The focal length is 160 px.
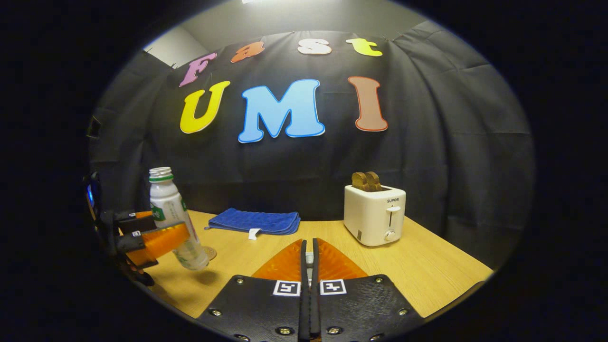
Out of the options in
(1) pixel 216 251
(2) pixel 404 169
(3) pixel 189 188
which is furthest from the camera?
(3) pixel 189 188

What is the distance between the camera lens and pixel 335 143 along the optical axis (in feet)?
1.82

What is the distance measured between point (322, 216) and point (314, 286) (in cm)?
54.6

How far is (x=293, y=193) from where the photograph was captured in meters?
0.59

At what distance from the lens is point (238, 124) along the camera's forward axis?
0.56m

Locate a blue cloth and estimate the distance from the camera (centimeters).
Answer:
(254, 221), 51.6 centimeters

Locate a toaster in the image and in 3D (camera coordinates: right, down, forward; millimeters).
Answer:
(375, 213), at (167, 104, 316)

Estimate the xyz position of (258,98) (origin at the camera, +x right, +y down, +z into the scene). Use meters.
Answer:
(-0.200, -0.381, 0.559)

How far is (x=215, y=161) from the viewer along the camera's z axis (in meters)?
0.58

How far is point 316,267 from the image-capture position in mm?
87

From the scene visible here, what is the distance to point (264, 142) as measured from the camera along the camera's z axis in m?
0.57

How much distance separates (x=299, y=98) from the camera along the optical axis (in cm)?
55.3

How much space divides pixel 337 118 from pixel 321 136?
0.11 meters

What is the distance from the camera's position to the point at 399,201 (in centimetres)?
30.9

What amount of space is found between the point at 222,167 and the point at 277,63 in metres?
0.66

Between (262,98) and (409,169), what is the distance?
2.364 ft

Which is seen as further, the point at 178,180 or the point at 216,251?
the point at 178,180

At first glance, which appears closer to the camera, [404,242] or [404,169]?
[404,242]

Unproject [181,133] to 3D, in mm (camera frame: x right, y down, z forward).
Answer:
(-637, -243, 560)
